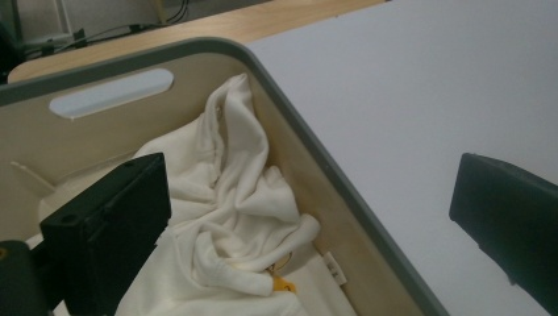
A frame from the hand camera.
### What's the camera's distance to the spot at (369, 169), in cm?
Roughly 27.1 cm.

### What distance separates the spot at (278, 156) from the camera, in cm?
The spot at (278, 156) sits about 21.2 cm away.

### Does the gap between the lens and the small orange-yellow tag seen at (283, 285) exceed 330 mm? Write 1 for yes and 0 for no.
0

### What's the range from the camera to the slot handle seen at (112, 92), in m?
It's about 0.299 m away.

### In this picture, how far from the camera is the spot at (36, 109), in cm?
Roughly 19.0 cm.

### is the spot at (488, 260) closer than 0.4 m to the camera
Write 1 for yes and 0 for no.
1

